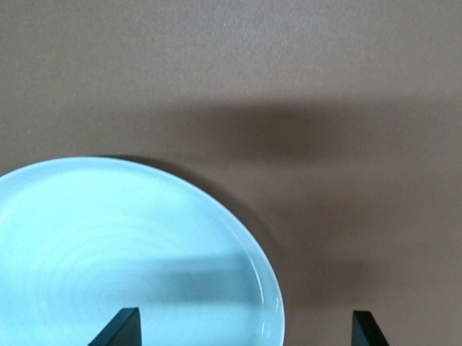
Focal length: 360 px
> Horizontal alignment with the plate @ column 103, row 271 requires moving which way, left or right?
I'm going with left.
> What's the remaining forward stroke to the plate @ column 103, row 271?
About 39 millimetres, forward only.
